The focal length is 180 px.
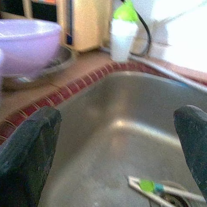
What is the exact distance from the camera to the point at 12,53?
206 mm

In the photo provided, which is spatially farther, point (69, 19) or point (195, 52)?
point (195, 52)

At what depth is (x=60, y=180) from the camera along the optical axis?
0.952 feet

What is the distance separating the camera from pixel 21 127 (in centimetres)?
7.0

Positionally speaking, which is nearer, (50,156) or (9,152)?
(9,152)

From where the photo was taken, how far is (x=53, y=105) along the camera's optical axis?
22.7cm

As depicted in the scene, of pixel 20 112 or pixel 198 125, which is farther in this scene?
pixel 20 112

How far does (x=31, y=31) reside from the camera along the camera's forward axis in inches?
11.67

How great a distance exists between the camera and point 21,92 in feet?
0.744

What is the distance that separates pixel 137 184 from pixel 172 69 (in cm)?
24.0

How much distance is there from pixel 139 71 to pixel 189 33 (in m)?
0.138

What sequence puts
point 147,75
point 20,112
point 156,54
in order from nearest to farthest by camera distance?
point 20,112 < point 147,75 < point 156,54

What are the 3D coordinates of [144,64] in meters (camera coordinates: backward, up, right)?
(-0.370, 0.083, 0.087)

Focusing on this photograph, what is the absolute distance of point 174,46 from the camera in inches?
15.36

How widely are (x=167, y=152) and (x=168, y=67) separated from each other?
0.601 feet

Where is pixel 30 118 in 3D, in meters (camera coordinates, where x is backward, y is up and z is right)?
(-0.077, -0.007, -0.032)

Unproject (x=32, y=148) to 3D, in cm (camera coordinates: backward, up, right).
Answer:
(-6.4, -1.6, -2.6)

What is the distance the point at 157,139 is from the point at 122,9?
0.275 meters

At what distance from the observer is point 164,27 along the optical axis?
0.385 m

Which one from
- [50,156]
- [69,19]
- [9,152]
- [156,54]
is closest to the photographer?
[9,152]

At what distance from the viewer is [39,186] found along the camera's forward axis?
0.235ft

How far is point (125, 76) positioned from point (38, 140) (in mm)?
306

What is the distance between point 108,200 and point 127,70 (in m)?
0.243
